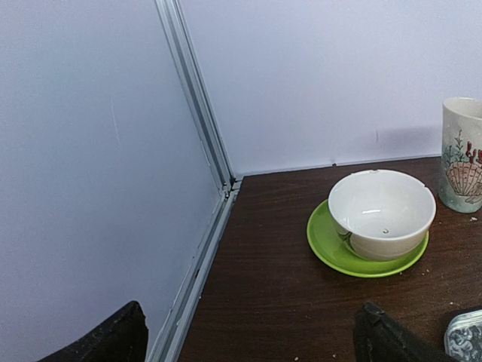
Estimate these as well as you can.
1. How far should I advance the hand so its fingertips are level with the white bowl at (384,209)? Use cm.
About 18.2 centimeters
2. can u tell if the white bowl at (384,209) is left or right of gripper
Right
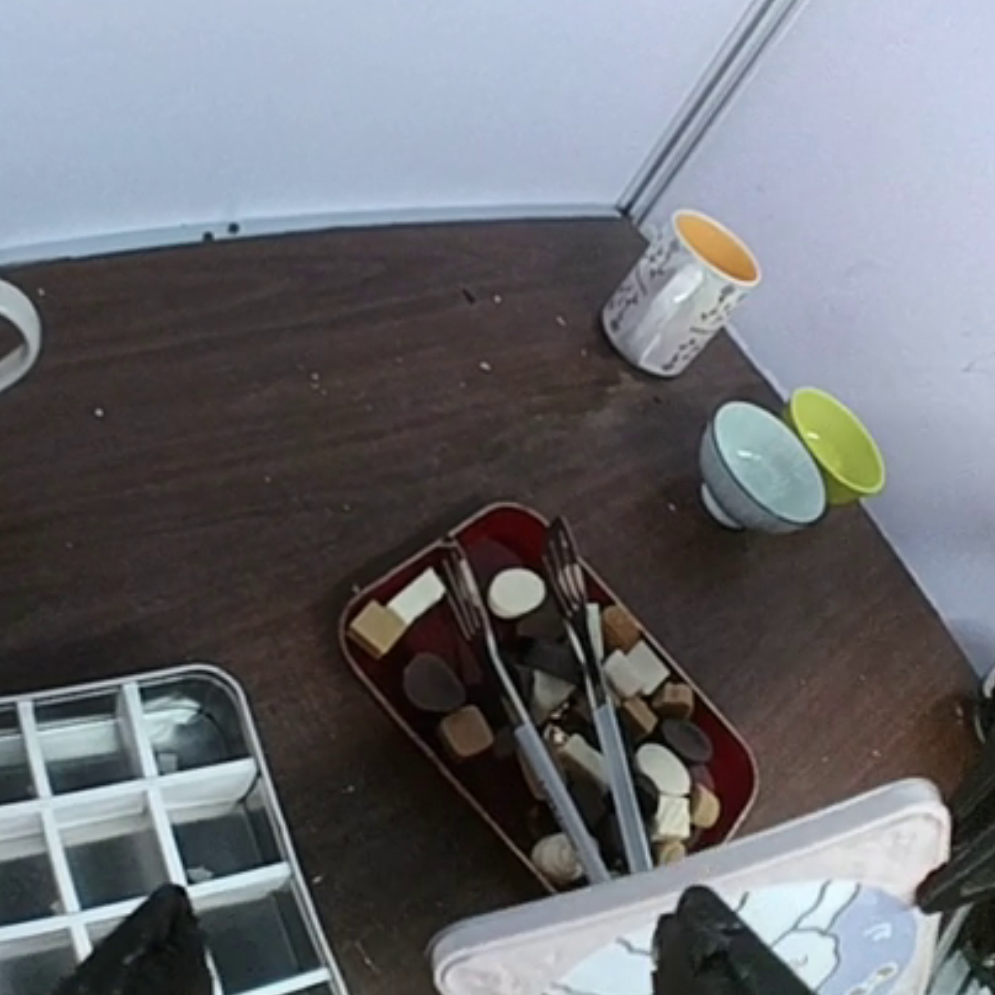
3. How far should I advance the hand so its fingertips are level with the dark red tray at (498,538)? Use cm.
About 38.9 centimeters
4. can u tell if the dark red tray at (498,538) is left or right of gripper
Right
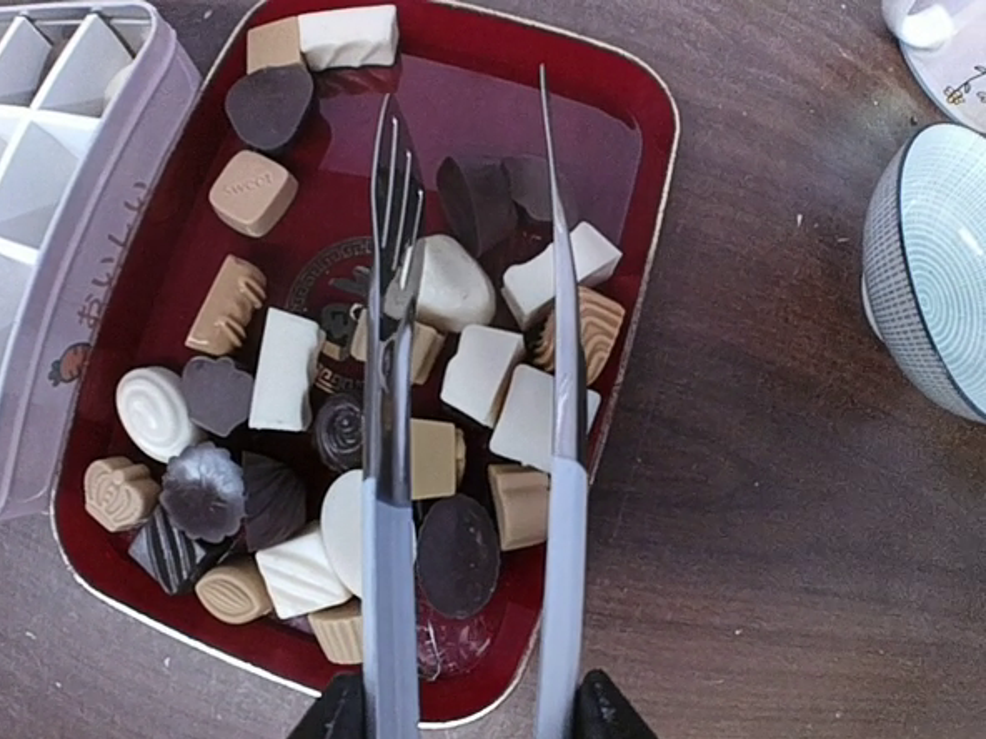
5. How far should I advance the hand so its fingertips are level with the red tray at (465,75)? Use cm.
About 16.1 centimeters
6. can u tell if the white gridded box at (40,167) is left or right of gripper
Left
